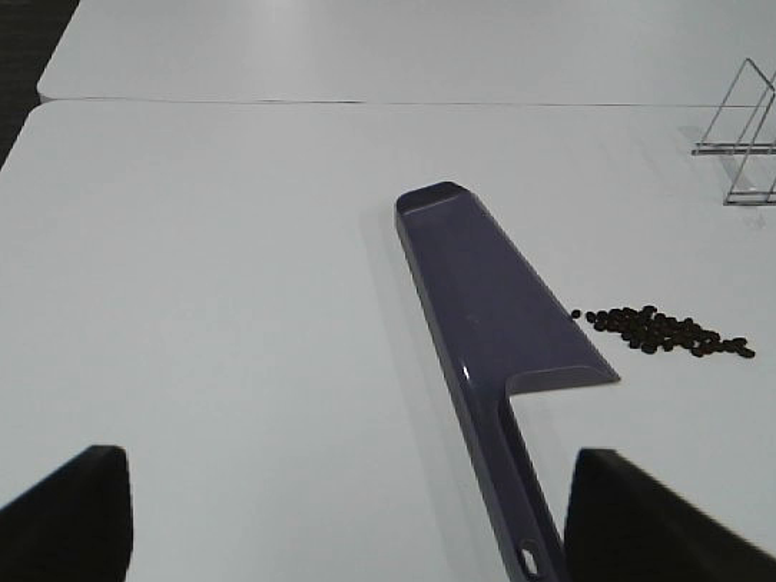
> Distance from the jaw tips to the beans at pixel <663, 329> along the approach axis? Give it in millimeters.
approximately 262 mm
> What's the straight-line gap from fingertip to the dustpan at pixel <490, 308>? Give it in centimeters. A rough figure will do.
approximately 29 cm
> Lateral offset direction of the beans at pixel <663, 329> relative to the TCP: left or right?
right
